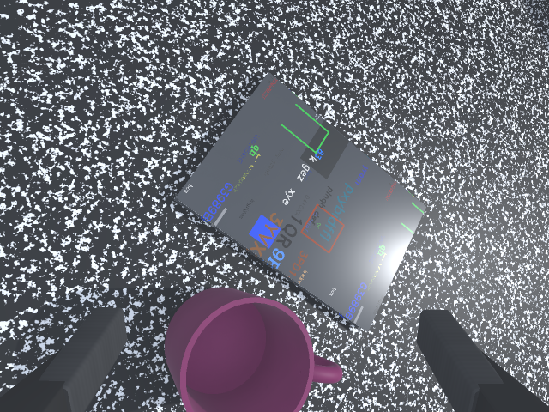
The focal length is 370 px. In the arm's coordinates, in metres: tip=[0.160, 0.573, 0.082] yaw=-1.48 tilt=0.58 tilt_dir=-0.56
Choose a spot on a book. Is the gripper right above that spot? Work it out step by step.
Book: pixel (305, 202)
Spot straight below the gripper: (196, 290)
Gap right in the image ≈ 0.083 m
Gap up in the image ≈ 0.068 m
Image right, in the arm's axes = (cos(yaw), sin(yaw)) = (cos(-1.48), sin(-1.48)) = (0.091, -0.996)
Image up, in the arm's axes = (-sin(yaw), cos(yaw)) = (0.996, 0.091)
Move = gap right · image right + gap up · image up = 0.083 · (0.091, -0.996) + 0.068 · (0.996, 0.091) = (0.075, -0.076) m
Goal = tip + move = (0.160, 0.573) + (0.075, -0.076) = (0.235, 0.497) m
Length of the move = √(0.075² + (-0.076)²) = 0.107 m
Lined up (within 0.02 m)? 0.107 ≥ 0.02, so no
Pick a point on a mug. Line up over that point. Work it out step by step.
Mug: pixel (242, 354)
Spot straight below the gripper: (196, 290)
Gap right in the image ≈ 0.035 m
Gap up in the image ≈ -0.046 m
Image right, in the arm's axes = (cos(yaw), sin(yaw)) = (cos(-1.48), sin(-1.48)) = (0.091, -0.996)
Image up, in the arm's axes = (-sin(yaw), cos(yaw)) = (0.996, 0.091)
Move = gap right · image right + gap up · image up = 0.035 · (0.091, -0.996) + (-0.046) · (0.996, 0.091) = (-0.043, -0.039) m
Goal = tip + move = (0.160, 0.573) + (-0.043, -0.039) = (0.117, 0.534) m
Length of the move = √((-0.043)² + (-0.039)²) = 0.058 m
Lined up before the move (within 0.02 m)? 0.058 ≥ 0.02, so no
